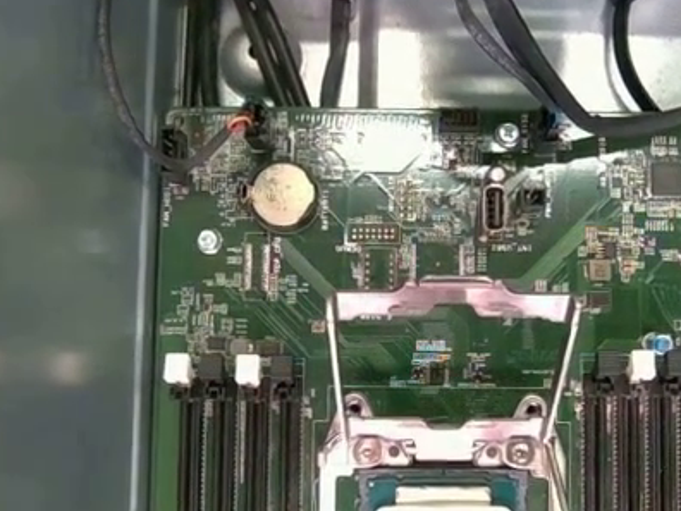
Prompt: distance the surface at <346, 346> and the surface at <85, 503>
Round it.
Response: 3 in.

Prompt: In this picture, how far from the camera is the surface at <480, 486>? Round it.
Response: 8 in.

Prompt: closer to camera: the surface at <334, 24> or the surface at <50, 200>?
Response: The surface at <50, 200>.

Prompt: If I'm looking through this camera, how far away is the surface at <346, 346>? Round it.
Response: 8 in.

